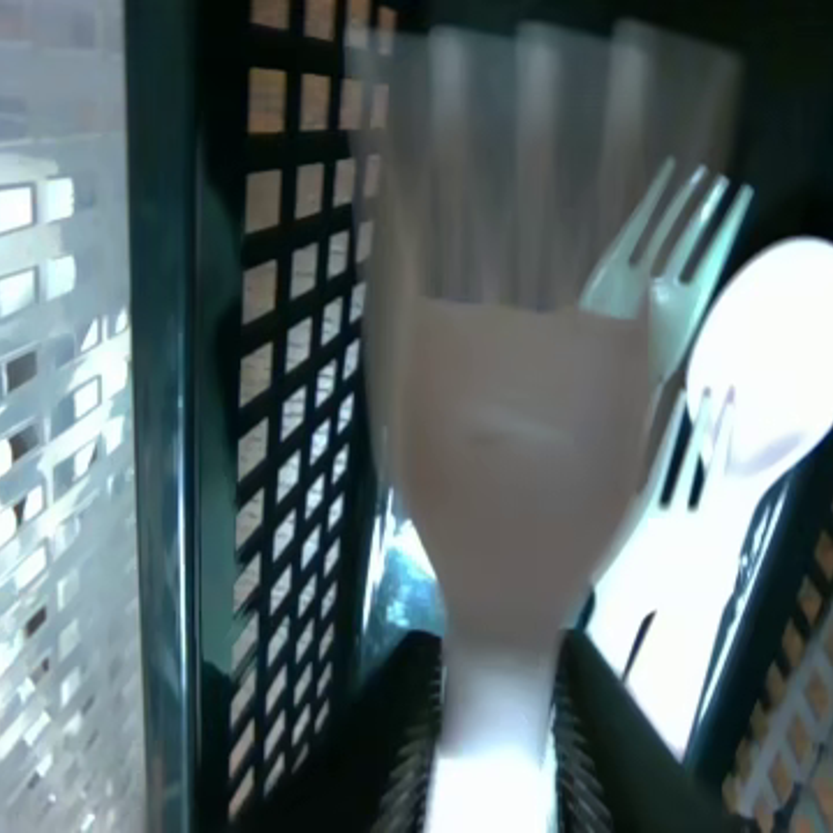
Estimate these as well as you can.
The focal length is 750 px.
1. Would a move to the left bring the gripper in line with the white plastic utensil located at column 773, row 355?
No
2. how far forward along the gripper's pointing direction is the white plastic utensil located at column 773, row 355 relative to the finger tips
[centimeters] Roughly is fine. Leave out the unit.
8
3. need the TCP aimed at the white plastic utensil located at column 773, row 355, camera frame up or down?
up
